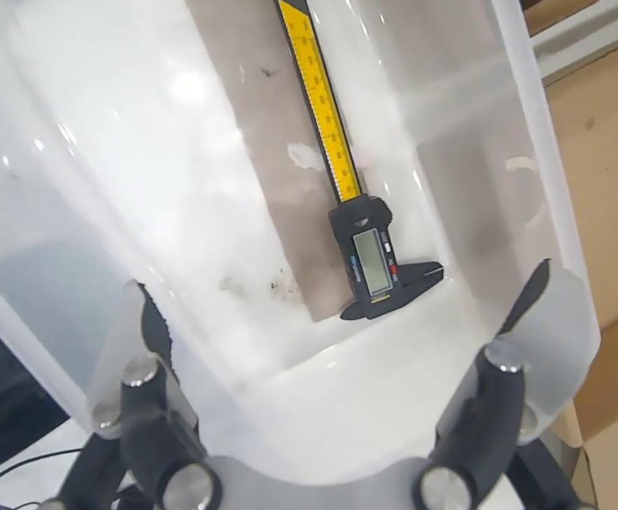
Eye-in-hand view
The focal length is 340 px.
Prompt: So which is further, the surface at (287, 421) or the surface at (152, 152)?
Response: The surface at (287, 421)

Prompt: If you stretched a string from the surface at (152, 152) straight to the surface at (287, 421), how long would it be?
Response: Approximately 7.7 in

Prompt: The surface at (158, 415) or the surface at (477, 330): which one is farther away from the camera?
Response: The surface at (477, 330)

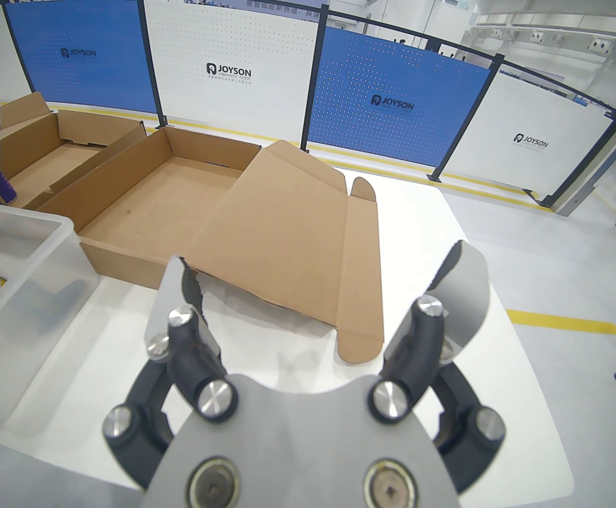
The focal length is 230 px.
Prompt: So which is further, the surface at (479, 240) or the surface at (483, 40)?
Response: The surface at (483, 40)

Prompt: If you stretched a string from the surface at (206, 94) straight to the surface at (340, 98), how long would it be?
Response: Approximately 50.1 in

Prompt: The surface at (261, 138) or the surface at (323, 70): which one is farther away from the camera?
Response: The surface at (261, 138)

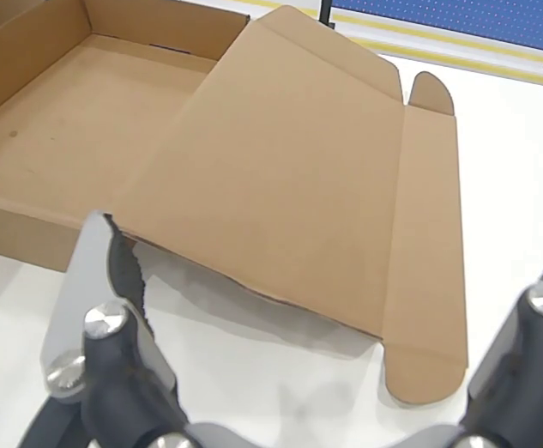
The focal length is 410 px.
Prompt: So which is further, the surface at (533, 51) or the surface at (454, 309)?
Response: The surface at (533, 51)

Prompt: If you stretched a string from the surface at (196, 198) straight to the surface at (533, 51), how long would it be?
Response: Approximately 104.0 in

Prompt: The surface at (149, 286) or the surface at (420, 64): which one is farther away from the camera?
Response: The surface at (420, 64)

